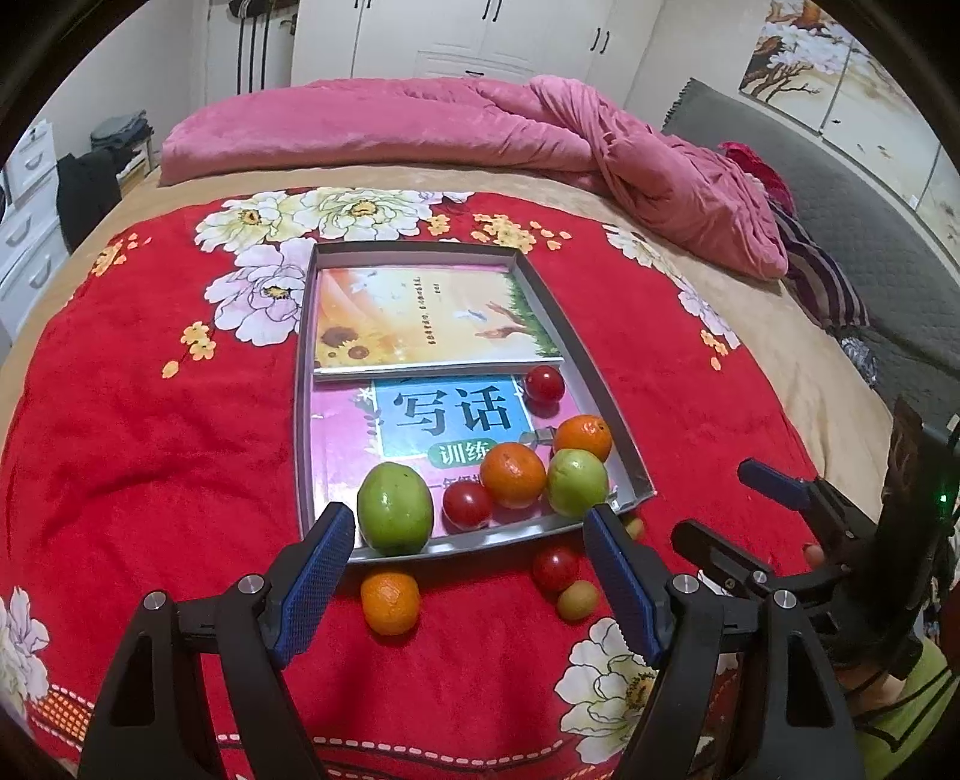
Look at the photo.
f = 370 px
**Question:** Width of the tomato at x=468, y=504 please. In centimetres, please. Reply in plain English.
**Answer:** roughly 2.9 cm

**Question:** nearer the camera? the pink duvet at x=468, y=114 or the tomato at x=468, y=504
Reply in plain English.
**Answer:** It looks like the tomato is nearer.

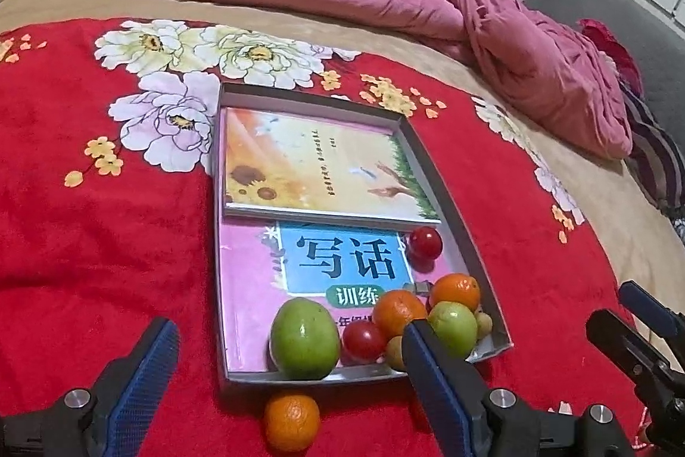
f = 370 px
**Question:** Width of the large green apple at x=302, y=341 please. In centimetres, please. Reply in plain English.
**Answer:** roughly 4.2 cm

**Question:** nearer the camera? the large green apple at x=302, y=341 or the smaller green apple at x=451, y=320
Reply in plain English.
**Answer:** It looks like the large green apple is nearer.

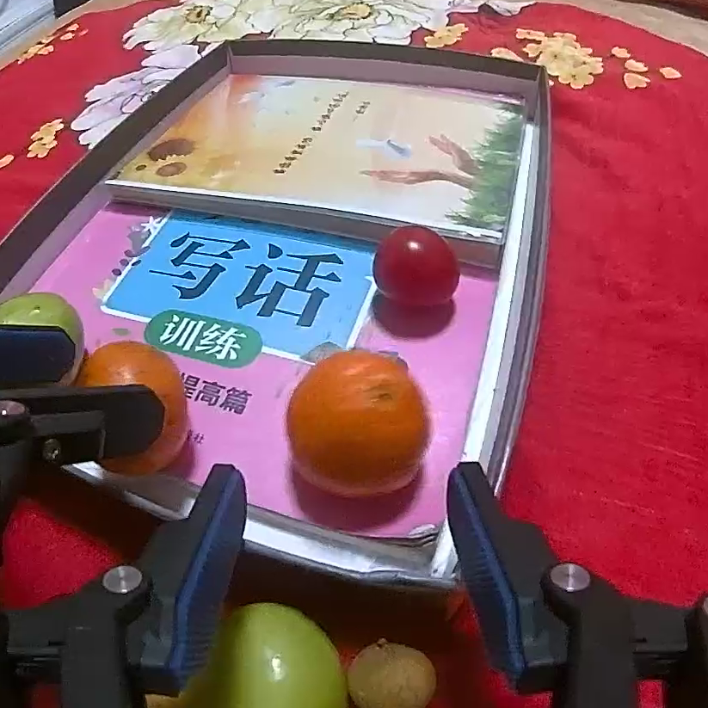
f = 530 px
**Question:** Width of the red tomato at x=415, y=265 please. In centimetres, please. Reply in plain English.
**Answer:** roughly 3.1 cm

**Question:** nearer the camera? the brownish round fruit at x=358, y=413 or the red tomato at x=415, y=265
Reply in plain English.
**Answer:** It looks like the brownish round fruit is nearer.

